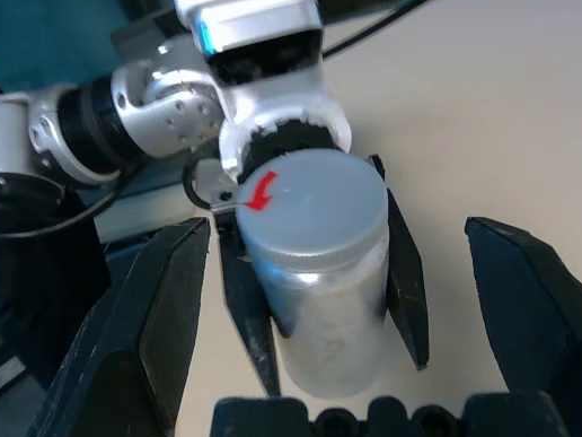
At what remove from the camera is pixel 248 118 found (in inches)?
8.57

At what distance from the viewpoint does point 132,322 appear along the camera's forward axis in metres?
0.082

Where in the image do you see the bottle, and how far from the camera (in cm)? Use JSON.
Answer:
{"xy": [315, 243], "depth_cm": 13.4}

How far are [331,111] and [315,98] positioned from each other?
0.011 m

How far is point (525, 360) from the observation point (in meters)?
0.089

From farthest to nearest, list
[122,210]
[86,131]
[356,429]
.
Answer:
[122,210] > [86,131] > [356,429]

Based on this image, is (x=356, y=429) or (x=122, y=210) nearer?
(x=356, y=429)

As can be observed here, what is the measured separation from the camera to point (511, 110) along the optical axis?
0.459 meters

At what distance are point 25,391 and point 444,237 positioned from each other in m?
1.406

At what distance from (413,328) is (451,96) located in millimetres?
391

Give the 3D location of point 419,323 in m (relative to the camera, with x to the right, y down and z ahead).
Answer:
(0.053, 0.043, 0.183)

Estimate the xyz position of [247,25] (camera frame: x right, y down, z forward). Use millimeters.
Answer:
(-17, -74, 169)

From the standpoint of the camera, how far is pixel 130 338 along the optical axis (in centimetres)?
7.9

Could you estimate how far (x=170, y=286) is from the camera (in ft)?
0.318

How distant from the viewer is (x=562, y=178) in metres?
0.377

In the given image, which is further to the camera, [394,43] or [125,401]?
[394,43]

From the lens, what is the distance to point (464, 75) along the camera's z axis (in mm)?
528

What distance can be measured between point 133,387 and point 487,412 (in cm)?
5.9
